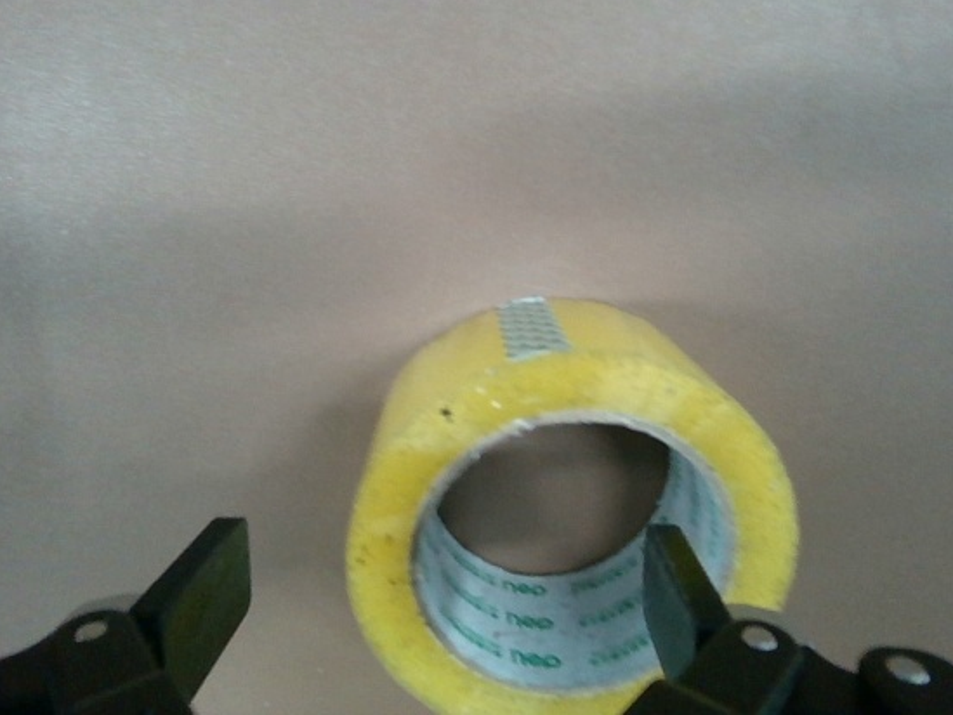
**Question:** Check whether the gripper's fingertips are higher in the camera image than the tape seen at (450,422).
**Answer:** No.

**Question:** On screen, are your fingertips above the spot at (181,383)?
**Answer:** No.

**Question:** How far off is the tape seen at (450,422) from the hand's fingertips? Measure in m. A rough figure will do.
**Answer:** The Euclidean distance from the gripper fingertips to the tape seen at (450,422) is 0.04 meters.

